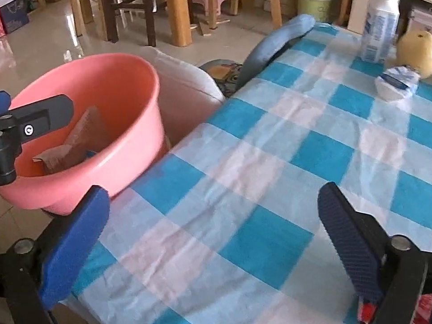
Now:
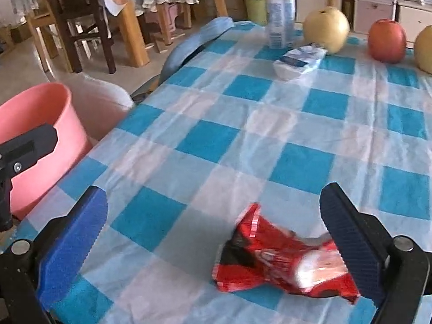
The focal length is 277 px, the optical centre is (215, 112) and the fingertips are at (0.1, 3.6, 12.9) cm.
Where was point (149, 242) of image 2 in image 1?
[273, 277]
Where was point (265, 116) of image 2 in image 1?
[375, 137]
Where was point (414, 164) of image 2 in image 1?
out of view
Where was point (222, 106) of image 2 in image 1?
[331, 118]
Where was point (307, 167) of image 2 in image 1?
[420, 199]
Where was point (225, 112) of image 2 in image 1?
[336, 125]
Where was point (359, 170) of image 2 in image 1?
out of view
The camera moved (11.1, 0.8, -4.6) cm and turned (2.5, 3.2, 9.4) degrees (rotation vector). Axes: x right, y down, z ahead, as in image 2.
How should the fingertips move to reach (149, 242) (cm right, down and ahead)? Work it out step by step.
Match in image 1: (273, 277)
Lens distortion: too large to triangulate
Depth ~ 21.9 cm
Right of the camera ~ -5.9 cm
Down from the camera ~ 11.5 cm
From the fingertips = (right, down, depth) - fingertips = (-5.9, 11.5, 21.9) - (0.1, 3.6, 12.9) = (-6.0, 7.9, 9.0) cm
Is that point where the fingertips would close? no
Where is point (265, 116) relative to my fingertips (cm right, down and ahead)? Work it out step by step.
Match in image 1: (375, 137)
Lens distortion: too large to triangulate
Depth ~ 33.4 cm
Right of the camera = (x - centre x) * depth / focal length = (265 - 215) * 33.4 / 277 = 6.0 cm
Down from the camera = (y - centre y) * depth / focal length = (116 - 112) * 33.4 / 277 = 0.5 cm
From the fingertips = (right, down, depth) - fingertips = (6.0, 0.5, 33.4) - (0.1, 3.6, 12.9) = (5.9, -3.1, 20.5) cm
Is that point where the fingertips would close? no
